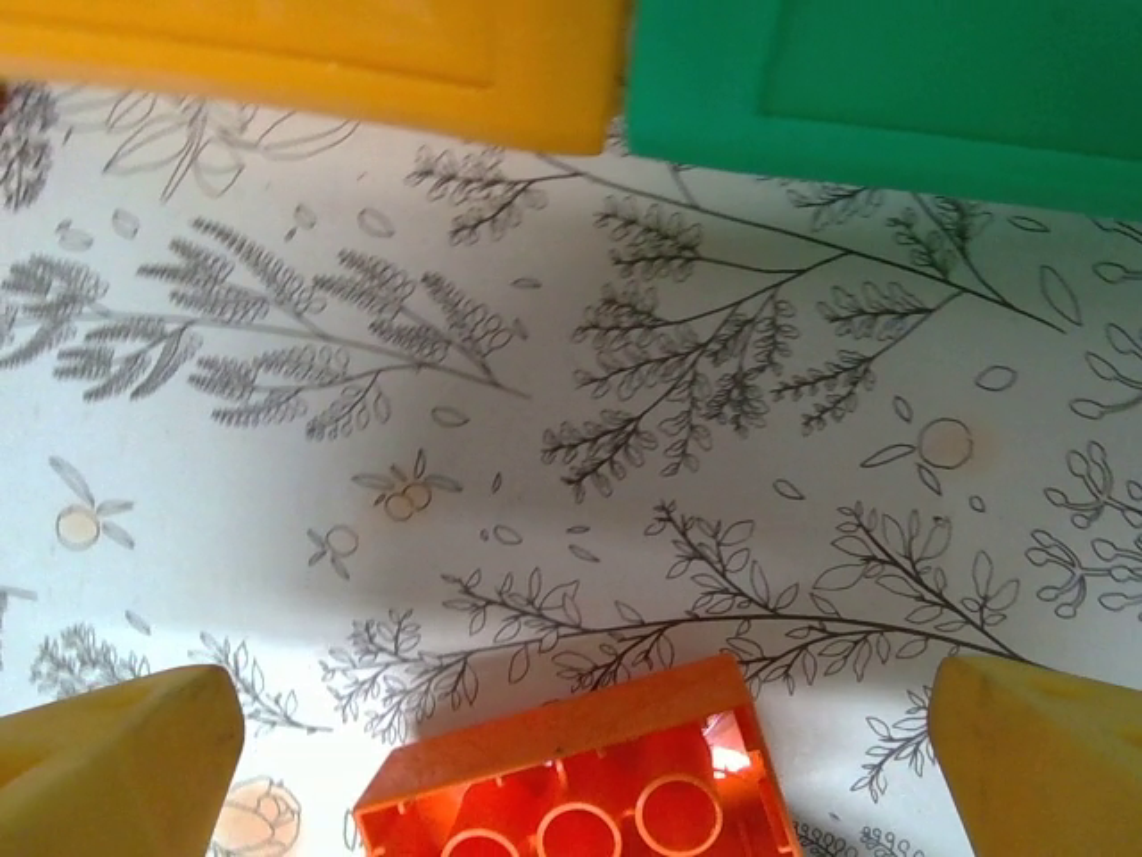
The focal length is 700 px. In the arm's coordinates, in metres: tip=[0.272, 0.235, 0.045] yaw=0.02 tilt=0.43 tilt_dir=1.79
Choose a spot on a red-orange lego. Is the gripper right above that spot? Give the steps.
Red-orange lego: at (652, 766)
Spot straight below the gripper: (599, 623)
Offset right in the image ≈ 0.009 m
Offset up in the image ≈ -0.018 m
Image right, in the arm's axes = (cos(yaw), sin(yaw)) = (cos(0.02), sin(0.02)) = (1.000, 0.020)
Image up, in the arm's axes = (-sin(yaw), cos(yaw)) = (-0.020, 1.000)
Move = offset right · image right + offset up · image up = 0.009 · (1.000, 0.020) + (-0.018) · (-0.020, 1.000) = (0.009, -0.018) m
Target = tip + move = (0.272, 0.235) + (0.009, -0.018) = (0.281, 0.217) m
Length of the move = √(0.009² + (-0.018)²) = 0.02012 m
Lined up (within 0.02 m)? 0.02012 ≥ 0.02, so no
